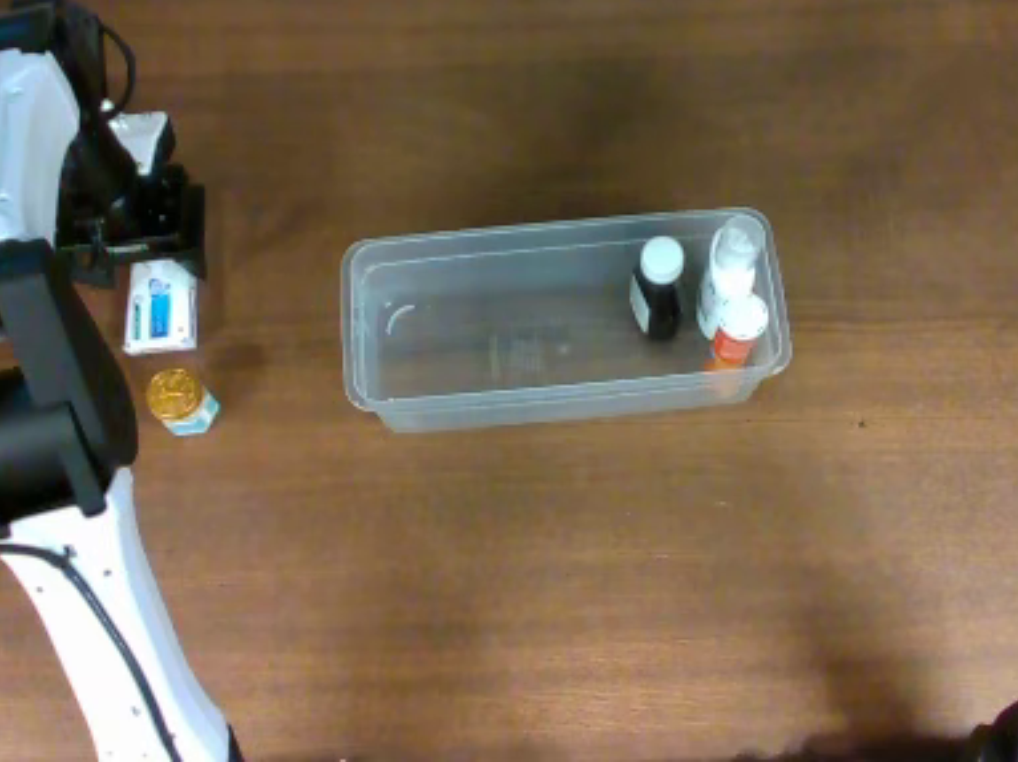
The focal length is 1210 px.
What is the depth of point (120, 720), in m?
0.643
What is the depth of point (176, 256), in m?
0.868
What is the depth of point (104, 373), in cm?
60.2
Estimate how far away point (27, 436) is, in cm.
57.7
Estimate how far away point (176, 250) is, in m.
0.869
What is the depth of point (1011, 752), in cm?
70.0
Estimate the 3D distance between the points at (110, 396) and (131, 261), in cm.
28.8
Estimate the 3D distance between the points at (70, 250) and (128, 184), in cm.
6.9
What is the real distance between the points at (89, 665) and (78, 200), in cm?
32.5
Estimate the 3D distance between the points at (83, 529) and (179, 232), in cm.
29.8
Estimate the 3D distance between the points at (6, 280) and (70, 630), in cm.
19.1
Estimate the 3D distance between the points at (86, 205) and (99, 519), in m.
0.287
